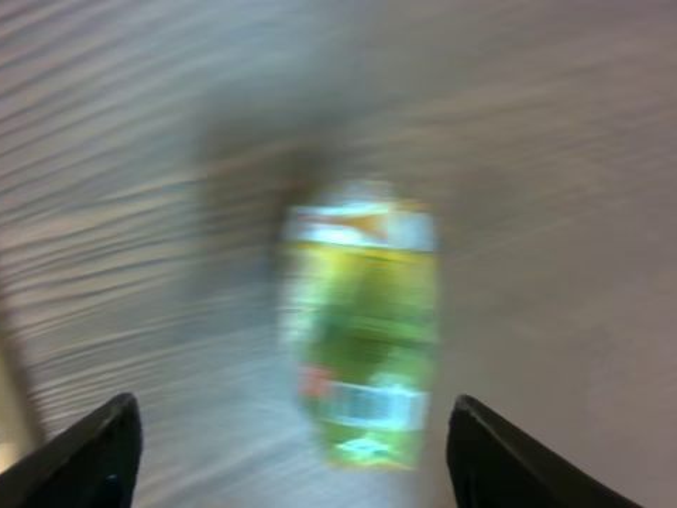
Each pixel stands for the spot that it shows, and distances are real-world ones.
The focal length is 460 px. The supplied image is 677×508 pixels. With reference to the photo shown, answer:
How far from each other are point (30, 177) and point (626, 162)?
30.5cm

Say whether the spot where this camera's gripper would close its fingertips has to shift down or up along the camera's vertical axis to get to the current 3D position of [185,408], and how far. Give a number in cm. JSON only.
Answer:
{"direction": "down", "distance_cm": 5.3}

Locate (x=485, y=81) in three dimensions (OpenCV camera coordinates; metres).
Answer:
(0.072, -0.085, 0.232)

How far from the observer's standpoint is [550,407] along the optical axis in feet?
0.979

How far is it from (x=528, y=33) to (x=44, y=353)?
29.3 cm

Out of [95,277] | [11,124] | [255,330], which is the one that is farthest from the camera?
[255,330]

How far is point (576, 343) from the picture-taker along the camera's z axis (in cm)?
28.8

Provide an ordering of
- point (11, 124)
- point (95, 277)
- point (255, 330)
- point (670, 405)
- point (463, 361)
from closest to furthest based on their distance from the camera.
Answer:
1. point (11, 124)
2. point (95, 277)
3. point (255, 330)
4. point (463, 361)
5. point (670, 405)

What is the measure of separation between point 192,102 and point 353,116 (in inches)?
3.02

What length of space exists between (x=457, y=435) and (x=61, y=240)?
203 mm

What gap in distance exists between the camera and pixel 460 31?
0.729ft

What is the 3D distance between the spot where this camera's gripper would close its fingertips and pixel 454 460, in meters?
0.034

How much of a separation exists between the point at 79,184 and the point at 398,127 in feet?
0.514

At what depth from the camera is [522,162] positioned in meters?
0.248

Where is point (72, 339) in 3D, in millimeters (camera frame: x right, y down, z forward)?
(-139, 45, 227)

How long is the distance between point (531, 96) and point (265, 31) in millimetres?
135

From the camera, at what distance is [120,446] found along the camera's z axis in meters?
0.081

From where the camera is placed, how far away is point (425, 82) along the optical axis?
226 mm

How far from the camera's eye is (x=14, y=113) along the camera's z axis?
192 millimetres

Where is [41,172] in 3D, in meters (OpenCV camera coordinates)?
(-0.140, -0.038, 0.201)

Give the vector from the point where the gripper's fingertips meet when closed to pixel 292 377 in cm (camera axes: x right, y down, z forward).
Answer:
(-1.7, 3.5, 16.4)

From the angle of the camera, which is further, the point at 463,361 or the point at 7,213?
the point at 463,361

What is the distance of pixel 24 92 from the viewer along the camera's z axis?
7.50 inches

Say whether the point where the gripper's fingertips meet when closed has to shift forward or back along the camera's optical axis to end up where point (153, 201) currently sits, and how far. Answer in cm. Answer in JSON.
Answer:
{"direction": "forward", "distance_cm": 12.1}

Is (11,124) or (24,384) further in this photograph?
(24,384)

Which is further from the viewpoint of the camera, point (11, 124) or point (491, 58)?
point (491, 58)

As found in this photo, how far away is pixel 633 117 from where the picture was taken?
253 millimetres
